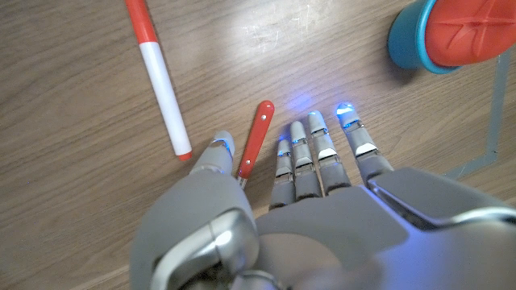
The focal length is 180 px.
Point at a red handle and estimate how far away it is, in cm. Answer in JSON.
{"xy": [266, 107], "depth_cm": 18.8}
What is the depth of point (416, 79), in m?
0.21
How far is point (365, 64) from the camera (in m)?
0.20
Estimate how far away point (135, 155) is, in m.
0.20
